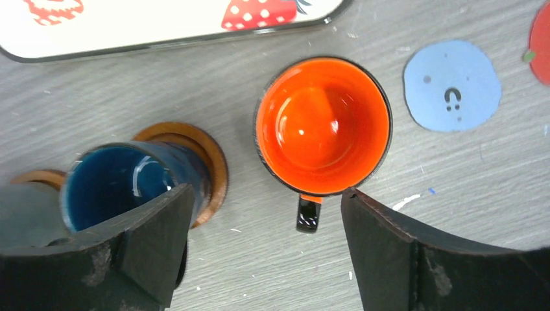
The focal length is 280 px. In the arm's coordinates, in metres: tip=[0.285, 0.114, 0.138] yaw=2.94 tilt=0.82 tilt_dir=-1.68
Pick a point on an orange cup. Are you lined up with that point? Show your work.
Orange cup: pixel (323, 122)
Spot straight below the gripper: (280, 169)
Error right in the image ≈ 0.041 m
Error up in the image ≈ 0.045 m
Image right, in the arm's axes = (cos(yaw), sin(yaw)) = (cos(2.94), sin(2.94)) = (-0.980, 0.200)
Image up, in the arm's axes = (-sin(yaw), cos(yaw)) = (-0.200, -0.980)
Move = error right · image right + error up · image up = 0.041 · (-0.980, 0.200) + 0.045 · (-0.200, -0.980) = (-0.049, -0.036) m
Target = tip + move = (0.285, 0.114) + (-0.049, -0.036) = (0.236, 0.078) m
Length of the move = √((-0.049)² + (-0.036)²) = 0.061 m
Lined up (within 0.02 m)? 0.061 ≥ 0.02, so no
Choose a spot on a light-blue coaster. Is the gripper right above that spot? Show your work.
Light-blue coaster: pixel (453, 89)
Spot straight below the gripper: (280, 169)
Error right in the image ≈ 0.160 m
Error up in the image ≈ 0.077 m
Image right, in the arm's axes = (cos(yaw), sin(yaw)) = (cos(2.94), sin(2.94)) = (-0.980, 0.200)
Image up, in the arm's axes = (-sin(yaw), cos(yaw)) = (-0.200, -0.980)
Move = error right · image right + error up · image up = 0.160 · (-0.980, 0.200) + 0.077 · (-0.200, -0.980) = (-0.172, -0.043) m
Target = tip + move = (0.285, 0.114) + (-0.172, -0.043) = (0.113, 0.071) m
Length of the move = √((-0.172)² + (-0.043)²) = 0.177 m
Lined up (within 0.02 m)? 0.177 ≥ 0.02, so no
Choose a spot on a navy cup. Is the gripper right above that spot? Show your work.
Navy cup: pixel (124, 173)
Spot straight below the gripper: (280, 169)
Error right in the image ≈ -0.138 m
Error up in the image ≈ -0.001 m
Image right, in the arm's axes = (cos(yaw), sin(yaw)) = (cos(2.94), sin(2.94)) = (-0.980, 0.200)
Image up, in the arm's axes = (-sin(yaw), cos(yaw)) = (-0.200, -0.980)
Move = error right · image right + error up · image up = -0.138 · (-0.980, 0.200) + (-0.001) · (-0.200, -0.980) = (0.135, -0.027) m
Target = tip + move = (0.285, 0.114) + (0.135, -0.027) = (0.420, 0.087) m
Length of the move = √(0.135² + (-0.027)²) = 0.138 m
Lined up (within 0.02 m)? 0.138 ≥ 0.02, so no
